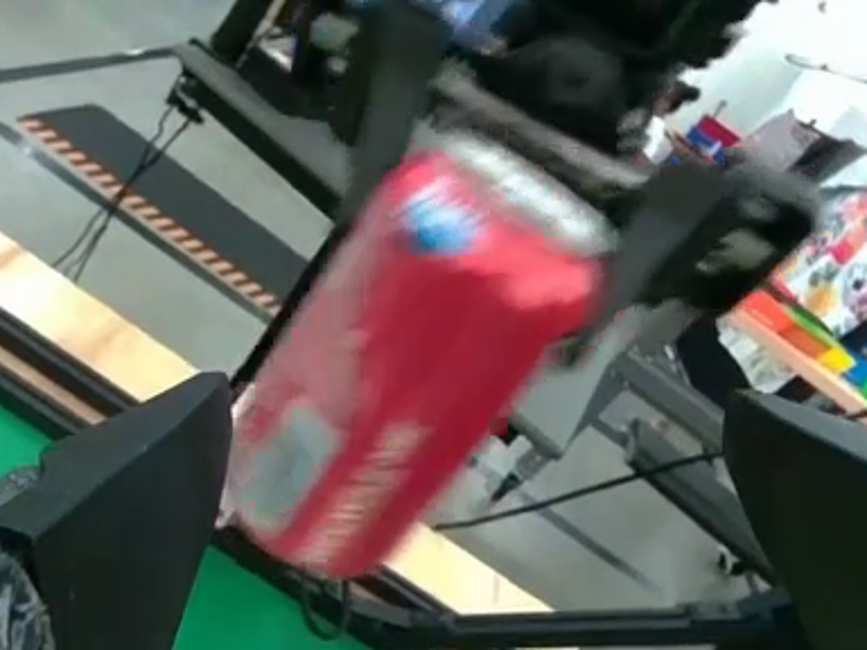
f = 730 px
The red can at (457, 285), length end to end?
A: 27.0 centimetres B: 12.3 centimetres C: 5.6 centimetres D: 59.2 centimetres
B
